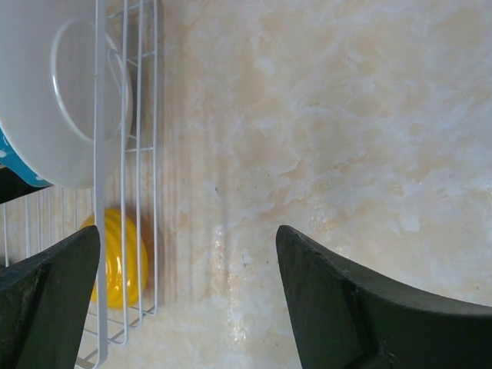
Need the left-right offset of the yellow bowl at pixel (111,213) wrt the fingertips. left 3.9 in
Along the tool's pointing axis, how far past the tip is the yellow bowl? 6.1 in
